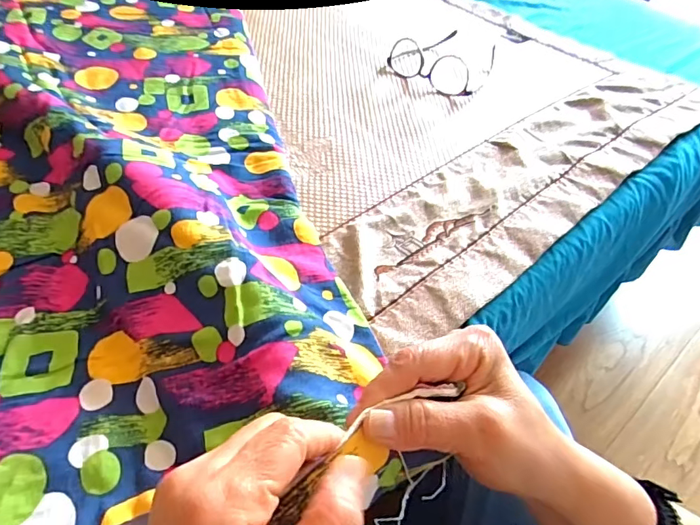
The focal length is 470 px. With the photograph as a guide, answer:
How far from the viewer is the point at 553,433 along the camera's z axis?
234mm

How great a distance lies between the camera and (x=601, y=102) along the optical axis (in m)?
0.623

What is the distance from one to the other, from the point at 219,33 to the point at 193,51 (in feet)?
0.222

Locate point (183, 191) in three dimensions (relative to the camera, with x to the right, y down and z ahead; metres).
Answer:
(-0.131, -0.056, 0.370)

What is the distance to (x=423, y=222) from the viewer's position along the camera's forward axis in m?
0.453

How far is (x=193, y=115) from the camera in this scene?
0.515 meters

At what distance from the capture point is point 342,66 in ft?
2.211

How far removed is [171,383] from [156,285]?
0.074 meters

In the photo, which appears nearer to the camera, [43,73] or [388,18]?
[43,73]

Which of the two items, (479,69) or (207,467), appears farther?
(479,69)

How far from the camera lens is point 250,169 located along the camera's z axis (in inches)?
18.42

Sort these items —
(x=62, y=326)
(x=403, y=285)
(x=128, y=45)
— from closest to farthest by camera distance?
(x=62, y=326) < (x=403, y=285) < (x=128, y=45)

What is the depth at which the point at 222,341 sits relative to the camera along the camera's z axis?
296 mm

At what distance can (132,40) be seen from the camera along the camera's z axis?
60.8 centimetres

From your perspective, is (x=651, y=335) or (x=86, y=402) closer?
(x=86, y=402)

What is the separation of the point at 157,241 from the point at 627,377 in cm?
102.4

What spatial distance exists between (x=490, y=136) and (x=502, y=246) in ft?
0.650

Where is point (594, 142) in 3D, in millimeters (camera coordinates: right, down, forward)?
(293, -144, 564)

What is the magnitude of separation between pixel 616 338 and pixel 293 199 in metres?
0.964

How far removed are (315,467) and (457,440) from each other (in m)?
0.064

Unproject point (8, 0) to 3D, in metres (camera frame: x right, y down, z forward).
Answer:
(-0.464, -0.355, 0.642)

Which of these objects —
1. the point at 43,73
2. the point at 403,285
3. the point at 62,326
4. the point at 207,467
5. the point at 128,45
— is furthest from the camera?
the point at 128,45

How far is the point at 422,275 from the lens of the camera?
400 mm
